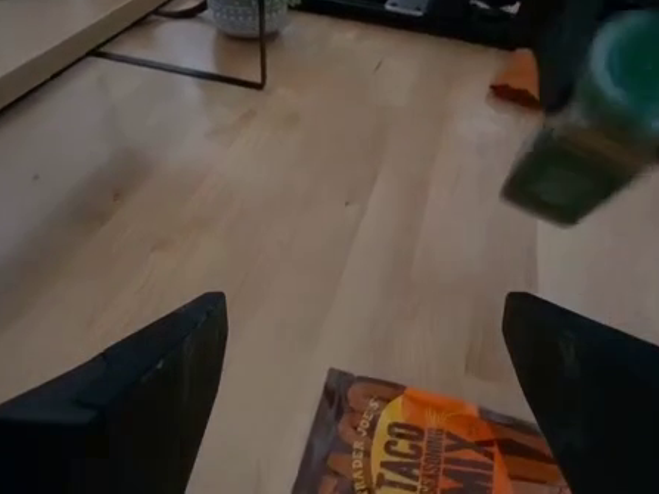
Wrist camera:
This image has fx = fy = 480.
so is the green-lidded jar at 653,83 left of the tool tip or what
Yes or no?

no

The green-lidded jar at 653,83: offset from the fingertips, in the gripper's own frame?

right: 10.2 cm, then up: 4.8 cm, then forward: 7.3 cm

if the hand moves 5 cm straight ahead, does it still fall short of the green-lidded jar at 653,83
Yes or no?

yes

